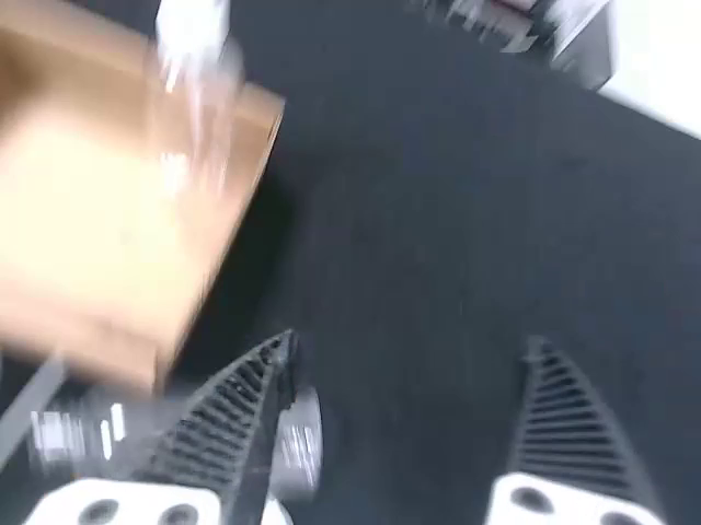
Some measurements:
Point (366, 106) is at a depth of 13.1in.
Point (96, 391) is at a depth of 8.9in.
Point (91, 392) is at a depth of 8.9in.
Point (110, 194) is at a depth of 10.5in.
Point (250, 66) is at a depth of 12.5in.
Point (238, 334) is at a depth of 10.0in.
